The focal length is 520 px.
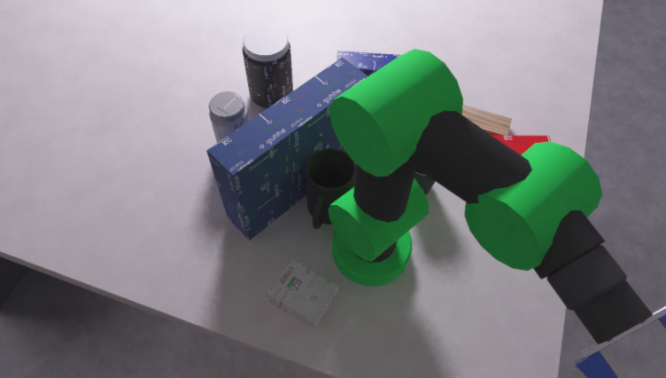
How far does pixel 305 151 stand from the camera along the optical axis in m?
0.79

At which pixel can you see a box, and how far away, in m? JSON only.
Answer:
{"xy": [278, 150], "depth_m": 0.731}

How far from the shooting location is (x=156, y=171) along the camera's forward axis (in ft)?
3.01

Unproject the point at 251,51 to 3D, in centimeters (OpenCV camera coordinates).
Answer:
(-13.8, -23.4, 88.9)

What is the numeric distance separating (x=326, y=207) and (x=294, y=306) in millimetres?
162

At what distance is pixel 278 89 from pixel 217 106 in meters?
0.14

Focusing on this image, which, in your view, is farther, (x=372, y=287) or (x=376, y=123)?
(x=372, y=287)

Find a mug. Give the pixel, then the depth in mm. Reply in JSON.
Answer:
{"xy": [328, 175], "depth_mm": 877}

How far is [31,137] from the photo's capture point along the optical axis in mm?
951

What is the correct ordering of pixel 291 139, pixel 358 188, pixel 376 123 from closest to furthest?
pixel 376 123
pixel 358 188
pixel 291 139

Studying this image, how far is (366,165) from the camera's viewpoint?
564 mm

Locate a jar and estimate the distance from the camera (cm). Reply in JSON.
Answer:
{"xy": [267, 64], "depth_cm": 89.9}

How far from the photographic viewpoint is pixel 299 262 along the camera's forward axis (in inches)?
32.78

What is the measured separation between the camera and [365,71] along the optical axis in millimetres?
1014

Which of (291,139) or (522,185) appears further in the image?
(291,139)

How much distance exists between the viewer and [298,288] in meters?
0.78

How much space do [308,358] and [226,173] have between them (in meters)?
0.29

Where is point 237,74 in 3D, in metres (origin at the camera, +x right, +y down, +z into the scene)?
(-0.191, -0.229, 1.045)

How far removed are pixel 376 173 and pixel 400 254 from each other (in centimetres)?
28.2

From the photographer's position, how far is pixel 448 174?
535mm
